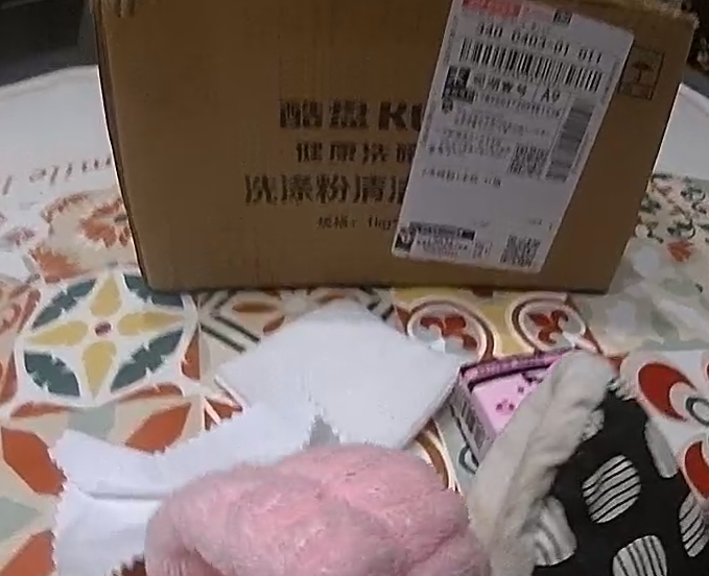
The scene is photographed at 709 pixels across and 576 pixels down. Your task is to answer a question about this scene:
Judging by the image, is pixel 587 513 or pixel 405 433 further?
pixel 405 433

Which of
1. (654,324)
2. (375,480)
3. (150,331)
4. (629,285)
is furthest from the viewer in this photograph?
(629,285)

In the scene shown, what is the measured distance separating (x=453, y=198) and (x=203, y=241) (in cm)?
10.8

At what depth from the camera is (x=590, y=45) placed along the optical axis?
0.227 m

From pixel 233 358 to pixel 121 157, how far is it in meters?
0.097

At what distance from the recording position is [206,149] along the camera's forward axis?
24.8 centimetres

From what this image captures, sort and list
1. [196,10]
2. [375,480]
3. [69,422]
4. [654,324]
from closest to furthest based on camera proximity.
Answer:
[375,480] < [196,10] < [69,422] < [654,324]

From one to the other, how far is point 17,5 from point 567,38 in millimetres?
3377

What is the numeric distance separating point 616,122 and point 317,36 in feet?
0.407

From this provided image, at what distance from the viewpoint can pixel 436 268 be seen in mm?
296

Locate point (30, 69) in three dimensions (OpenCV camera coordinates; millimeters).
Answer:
(-1529, -1161, 2744)

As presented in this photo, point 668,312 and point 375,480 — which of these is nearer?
point 375,480

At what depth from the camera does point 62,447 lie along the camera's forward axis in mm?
220

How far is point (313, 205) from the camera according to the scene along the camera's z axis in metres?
0.269

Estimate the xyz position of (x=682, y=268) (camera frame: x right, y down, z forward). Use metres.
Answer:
(0.191, -0.021, 0.345)

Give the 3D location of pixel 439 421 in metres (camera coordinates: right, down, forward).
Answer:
(0.033, 0.051, 0.241)

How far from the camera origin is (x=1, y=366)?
0.257m

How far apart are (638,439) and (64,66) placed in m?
3.127

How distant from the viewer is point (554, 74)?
9.27 inches

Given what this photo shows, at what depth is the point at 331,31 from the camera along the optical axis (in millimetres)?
222

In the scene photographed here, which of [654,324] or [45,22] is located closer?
[654,324]

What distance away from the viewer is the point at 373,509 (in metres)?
0.125

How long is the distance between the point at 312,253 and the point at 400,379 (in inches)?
2.83
